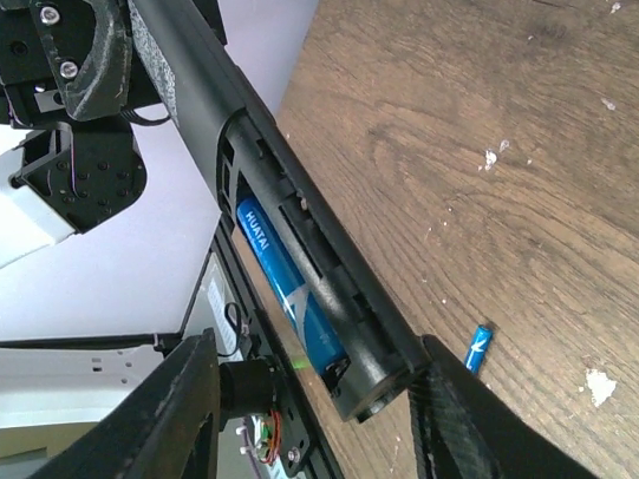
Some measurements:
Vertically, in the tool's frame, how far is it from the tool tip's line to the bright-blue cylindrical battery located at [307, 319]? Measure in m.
up by 0.012 metres

